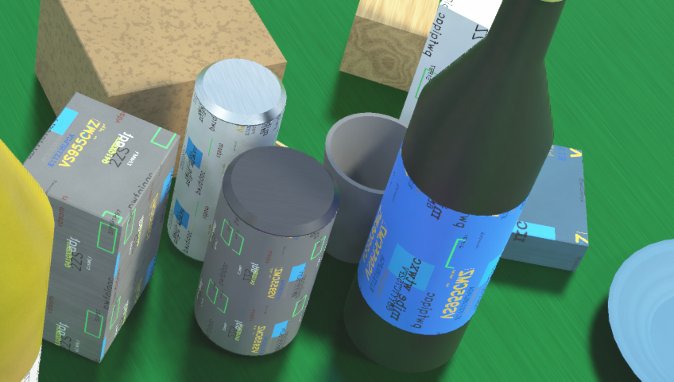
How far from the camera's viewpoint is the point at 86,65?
91.1 cm

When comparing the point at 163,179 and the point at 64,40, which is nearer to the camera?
the point at 163,179

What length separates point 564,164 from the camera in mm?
1022

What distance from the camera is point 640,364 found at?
0.936 m

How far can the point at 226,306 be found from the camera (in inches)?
34.02

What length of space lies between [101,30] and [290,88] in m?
0.177

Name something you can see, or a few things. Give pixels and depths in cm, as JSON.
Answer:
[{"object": "cube", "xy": [389, 40], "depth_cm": 104.8}, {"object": "box", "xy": [100, 218], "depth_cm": 78.0}]

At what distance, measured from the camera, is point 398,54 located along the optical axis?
3.462ft

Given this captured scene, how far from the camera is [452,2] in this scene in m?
0.895

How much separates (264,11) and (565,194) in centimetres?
26.6

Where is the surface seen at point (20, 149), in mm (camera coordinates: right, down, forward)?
(-204, -27, 966)

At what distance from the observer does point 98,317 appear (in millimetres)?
840

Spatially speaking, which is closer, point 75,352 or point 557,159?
point 75,352

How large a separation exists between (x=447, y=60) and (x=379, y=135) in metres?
0.069

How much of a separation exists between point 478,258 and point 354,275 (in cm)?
13.8

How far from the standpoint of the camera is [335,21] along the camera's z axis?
1111mm

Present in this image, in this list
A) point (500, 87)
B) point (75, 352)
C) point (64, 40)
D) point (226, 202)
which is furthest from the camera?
point (64, 40)

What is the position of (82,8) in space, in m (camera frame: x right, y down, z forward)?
(-0.158, -0.113, 0.931)
